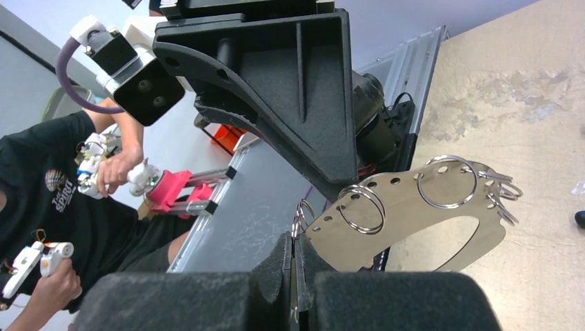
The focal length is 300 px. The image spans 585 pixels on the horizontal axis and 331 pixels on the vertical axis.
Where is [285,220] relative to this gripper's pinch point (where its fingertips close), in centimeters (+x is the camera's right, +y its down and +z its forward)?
(-2.1, 6.5, 39.1)

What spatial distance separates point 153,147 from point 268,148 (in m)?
1.993

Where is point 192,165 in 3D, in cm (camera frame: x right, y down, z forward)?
(-91.8, -3.8, 259.6)

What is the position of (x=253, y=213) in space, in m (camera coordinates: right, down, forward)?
(-0.094, 0.093, 0.635)

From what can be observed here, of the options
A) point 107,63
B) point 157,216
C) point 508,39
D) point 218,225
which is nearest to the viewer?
point 107,63

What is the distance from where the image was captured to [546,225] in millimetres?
270

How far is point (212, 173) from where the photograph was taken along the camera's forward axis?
881mm

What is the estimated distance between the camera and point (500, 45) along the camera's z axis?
448 millimetres

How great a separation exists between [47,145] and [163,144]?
1.639 meters

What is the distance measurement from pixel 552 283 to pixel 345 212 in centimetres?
22.1

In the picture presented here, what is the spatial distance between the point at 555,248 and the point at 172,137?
2639 mm

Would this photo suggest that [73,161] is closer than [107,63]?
No

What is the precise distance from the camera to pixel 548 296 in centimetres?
24.0

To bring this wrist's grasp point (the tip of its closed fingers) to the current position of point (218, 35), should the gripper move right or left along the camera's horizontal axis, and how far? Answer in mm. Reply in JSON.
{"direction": "left", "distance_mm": 38}

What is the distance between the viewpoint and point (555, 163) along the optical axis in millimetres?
297

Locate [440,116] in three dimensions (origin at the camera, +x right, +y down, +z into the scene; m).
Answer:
(0.212, -0.078, 0.443)

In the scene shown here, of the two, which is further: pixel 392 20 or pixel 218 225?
pixel 218 225

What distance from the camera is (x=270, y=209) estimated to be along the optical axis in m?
0.598

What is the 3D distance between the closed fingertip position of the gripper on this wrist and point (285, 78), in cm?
7.2

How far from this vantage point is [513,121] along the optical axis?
0.356 meters

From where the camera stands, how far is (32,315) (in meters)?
0.644

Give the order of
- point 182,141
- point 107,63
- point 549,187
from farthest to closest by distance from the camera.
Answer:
1. point 182,141
2. point 549,187
3. point 107,63

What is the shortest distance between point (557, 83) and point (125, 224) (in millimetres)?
1164

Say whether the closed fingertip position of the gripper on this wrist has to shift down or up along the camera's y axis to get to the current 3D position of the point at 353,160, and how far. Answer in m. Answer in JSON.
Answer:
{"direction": "up", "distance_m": 0.030}

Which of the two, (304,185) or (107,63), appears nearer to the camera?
(107,63)

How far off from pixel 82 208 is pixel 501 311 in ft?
3.578

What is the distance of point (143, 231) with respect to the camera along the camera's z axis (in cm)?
104.4
